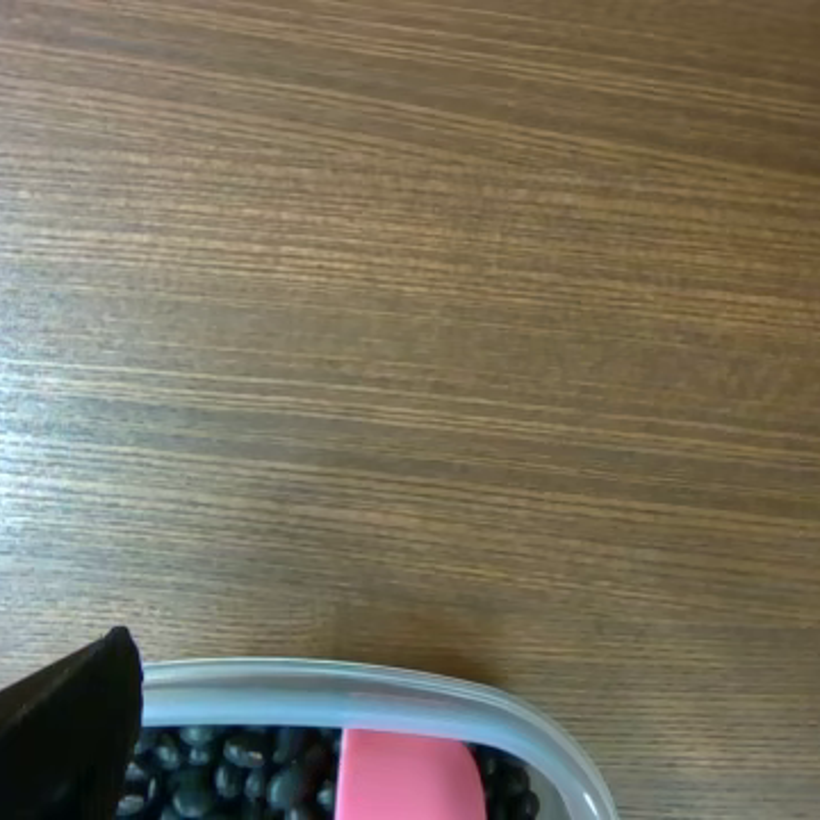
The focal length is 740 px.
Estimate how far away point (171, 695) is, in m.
0.162
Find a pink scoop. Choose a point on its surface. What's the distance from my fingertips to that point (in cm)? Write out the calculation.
Where the fingertips would meet: at (499, 680), depth: about 9.5 cm
Pink scoop: at (408, 775), depth: about 17.1 cm
Forward = object depth - fingertip depth = 17.1 - 9.5 = 7.6 cm
Right of the fingertips: about -2.1 cm
Down from the fingertips: about 5.1 cm
Distance = sqrt(forward^2 + right^2 + down^2) = sqrt(7.6^2 + (-2.1)^2 + 5.1^2) = 9.4 cm
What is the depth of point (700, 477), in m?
0.246
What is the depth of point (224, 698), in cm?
16.2
